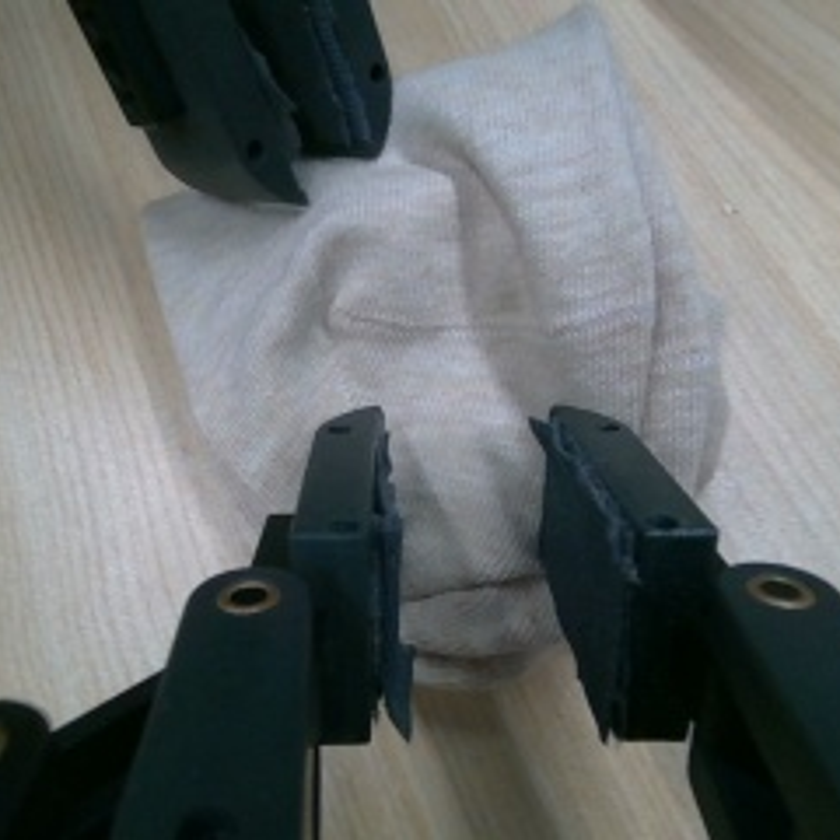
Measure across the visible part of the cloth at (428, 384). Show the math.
Physical span ≈ 6.6 cm
Edges: (227, 468), (696, 274)
Apparent span = √((696 - 227)² + (468 - 274)²) = 508 px
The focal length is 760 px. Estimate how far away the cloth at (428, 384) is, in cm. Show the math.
Distance from the camera = focal length · physical span / apparent span = 760 · 6.6 / 508 = 9.9 cm
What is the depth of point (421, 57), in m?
0.17
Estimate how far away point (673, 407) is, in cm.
9.4
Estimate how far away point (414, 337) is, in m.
0.10
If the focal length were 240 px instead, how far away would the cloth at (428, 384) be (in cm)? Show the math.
Distance from the camera = focal length · physical span / apparent span = 240 · 6.6 / 508 = 3.1 cm
